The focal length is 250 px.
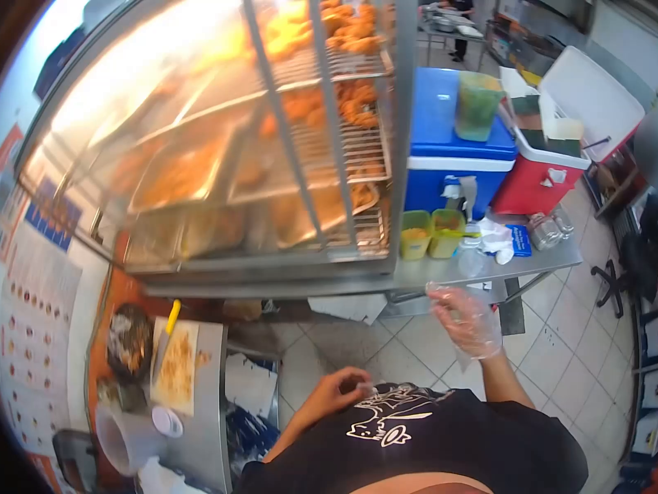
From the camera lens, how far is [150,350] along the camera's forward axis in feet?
2.488

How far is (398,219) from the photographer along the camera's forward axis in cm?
52.4

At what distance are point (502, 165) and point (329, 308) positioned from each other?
43.92 inches

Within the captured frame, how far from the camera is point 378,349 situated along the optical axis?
1.387 meters

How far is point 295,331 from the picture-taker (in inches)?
60.43

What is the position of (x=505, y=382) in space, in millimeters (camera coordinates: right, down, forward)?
(286, 229, 299)

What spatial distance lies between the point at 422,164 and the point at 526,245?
0.554 m

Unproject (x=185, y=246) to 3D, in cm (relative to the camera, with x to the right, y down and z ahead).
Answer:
(-46.4, -0.2, 72.2)

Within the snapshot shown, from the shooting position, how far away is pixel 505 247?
68.6 cm

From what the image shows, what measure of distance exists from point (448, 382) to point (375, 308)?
617 millimetres

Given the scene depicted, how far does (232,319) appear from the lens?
1447 millimetres

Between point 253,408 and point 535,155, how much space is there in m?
1.679

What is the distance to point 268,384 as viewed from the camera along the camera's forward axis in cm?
123.0

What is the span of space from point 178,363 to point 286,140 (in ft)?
2.709

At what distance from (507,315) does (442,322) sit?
1.325 meters

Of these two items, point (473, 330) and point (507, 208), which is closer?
point (473, 330)

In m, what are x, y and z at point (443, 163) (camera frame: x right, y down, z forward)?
(0.256, -0.191, 0.509)

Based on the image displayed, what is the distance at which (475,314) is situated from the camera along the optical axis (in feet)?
1.133

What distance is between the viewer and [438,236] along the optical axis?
26.41 inches
